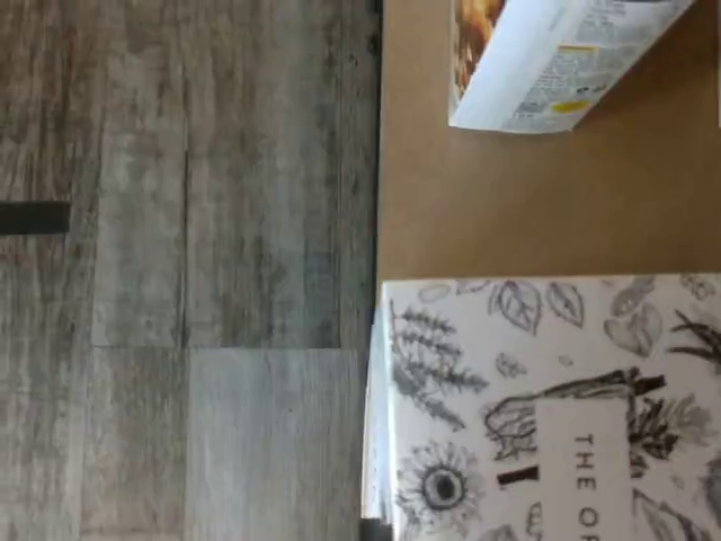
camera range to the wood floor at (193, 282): 0.378 metres.
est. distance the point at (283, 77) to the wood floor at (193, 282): 0.129 metres.
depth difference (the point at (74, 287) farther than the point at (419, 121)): 0.057 metres.
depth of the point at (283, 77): 0.395 metres.
